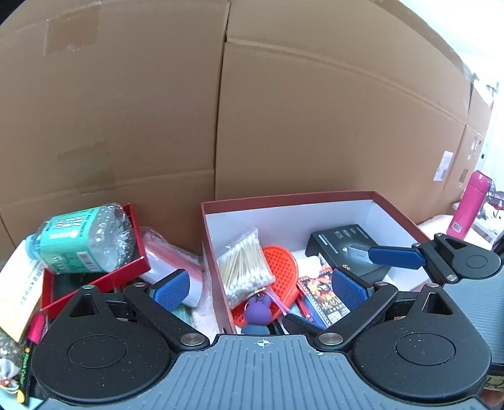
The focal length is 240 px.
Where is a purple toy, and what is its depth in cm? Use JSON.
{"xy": [258, 313], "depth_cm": 23.5}
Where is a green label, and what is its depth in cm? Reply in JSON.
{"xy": [63, 238], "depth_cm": 15.7}
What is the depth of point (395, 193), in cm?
45.8
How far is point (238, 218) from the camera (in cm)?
30.1
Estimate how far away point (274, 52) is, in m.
0.224
